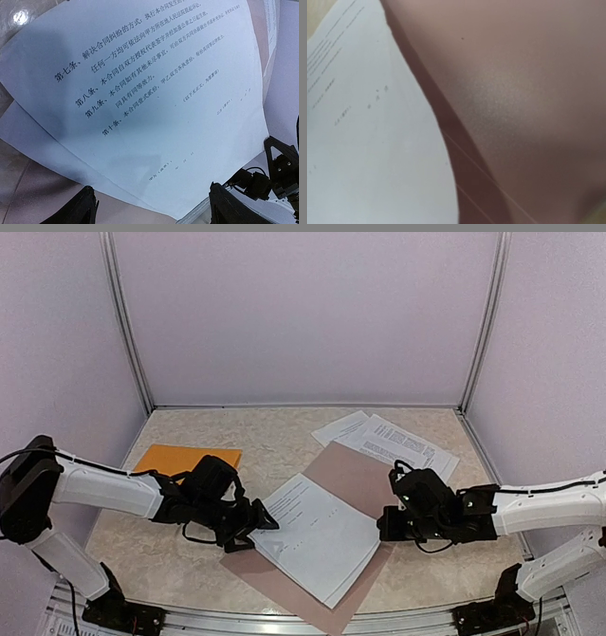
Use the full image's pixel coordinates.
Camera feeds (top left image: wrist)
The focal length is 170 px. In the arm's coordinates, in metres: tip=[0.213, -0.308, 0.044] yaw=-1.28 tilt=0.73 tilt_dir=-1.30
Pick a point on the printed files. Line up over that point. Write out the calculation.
Printed files: pixel (154, 93)
Spot straight below the gripper: (121, 166)
Error right in the image: about 0.031 m
Error up in the image: about 0.049 m
Image right, in the arm's axes = (cos(yaw), sin(yaw)) = (cos(-1.28), sin(-1.28)) = (0.287, -0.958)
Image up, in the arm's axes = (-sin(yaw), cos(yaw)) = (0.958, 0.287)
Move = error right * image right + error up * image up = 0.031 * (0.287, -0.958) + 0.049 * (0.958, 0.287) = (0.056, -0.016) m
Target = tip + move = (0.213, -0.308) + (0.056, -0.016) = (0.269, -0.324) m
Length of the move = sqrt(0.056^2 + (-0.016)^2) = 0.058 m
Lined up before the move (within 0.02 m)? 0.058 >= 0.02, so no
